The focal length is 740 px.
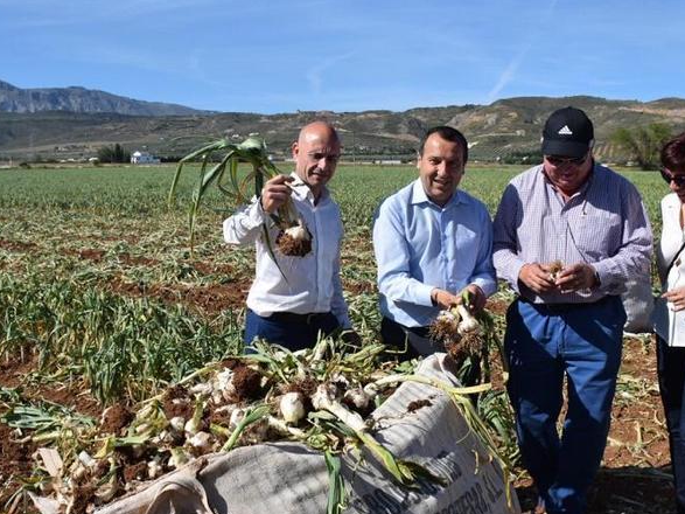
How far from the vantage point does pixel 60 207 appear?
74.7 feet

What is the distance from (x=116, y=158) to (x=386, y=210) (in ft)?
232

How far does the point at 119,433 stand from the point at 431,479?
97 cm

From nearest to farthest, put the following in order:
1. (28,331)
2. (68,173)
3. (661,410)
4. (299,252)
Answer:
1. (299,252)
2. (661,410)
3. (28,331)
4. (68,173)

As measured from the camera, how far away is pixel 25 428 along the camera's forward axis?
14.1 feet

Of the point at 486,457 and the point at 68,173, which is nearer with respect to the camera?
the point at 486,457

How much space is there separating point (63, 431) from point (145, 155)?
76.0 metres

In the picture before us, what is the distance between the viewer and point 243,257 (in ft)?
37.4

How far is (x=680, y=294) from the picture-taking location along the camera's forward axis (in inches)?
118

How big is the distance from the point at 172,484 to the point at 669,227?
2.37 meters

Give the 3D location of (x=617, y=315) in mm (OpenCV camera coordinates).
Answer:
(1163, 249, 3130)

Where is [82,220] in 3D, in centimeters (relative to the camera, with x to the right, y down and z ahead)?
(-651, -92, 1843)

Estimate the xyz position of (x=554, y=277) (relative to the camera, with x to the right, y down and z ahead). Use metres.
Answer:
(0.84, 0.08, 2.94)

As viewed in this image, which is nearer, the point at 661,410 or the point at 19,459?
the point at 19,459

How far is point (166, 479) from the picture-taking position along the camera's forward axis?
6.08 ft

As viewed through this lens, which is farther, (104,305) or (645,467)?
(104,305)

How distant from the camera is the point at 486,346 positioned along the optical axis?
3.04 metres

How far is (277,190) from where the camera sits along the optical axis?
2.93m

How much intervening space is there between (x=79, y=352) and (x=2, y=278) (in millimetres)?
2555

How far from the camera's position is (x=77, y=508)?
2.02 meters

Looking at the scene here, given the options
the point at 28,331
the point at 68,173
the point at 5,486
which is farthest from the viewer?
the point at 68,173

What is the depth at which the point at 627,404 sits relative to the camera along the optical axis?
508 cm

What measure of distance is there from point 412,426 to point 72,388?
3.50m
